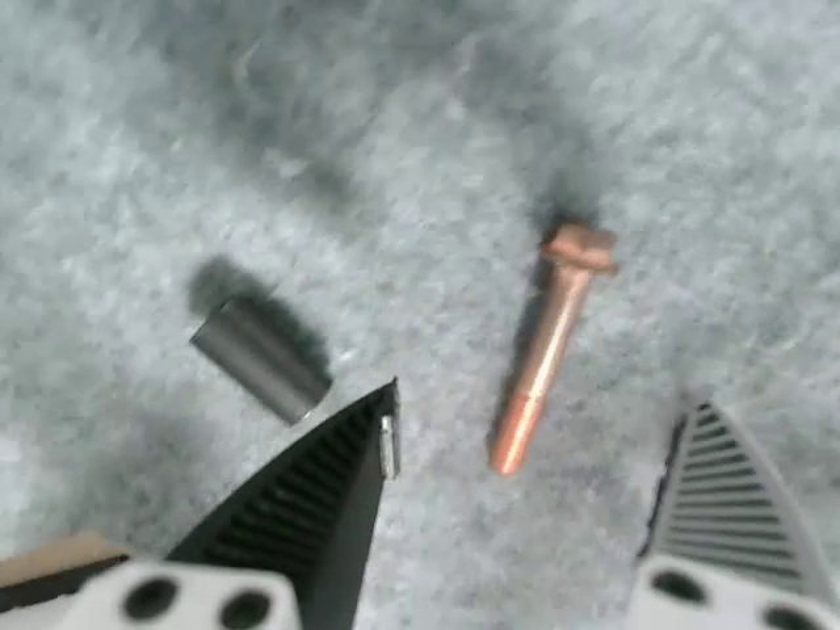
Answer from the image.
[request] How long is the short dark grey sleeve please, in inches? Digits only.
[reply] 1.3
[request] Distance of the copper bolt from the lens, in inches? Digits only.
[reply] 6.0
[request] What gripper opening do I need for the short dark grey sleeve, in inches? Digits only.
[reply] 0.6
[request] Can you tell how far the short dark grey sleeve is from the camera, in inches? Digits only.
[reply] 5.7
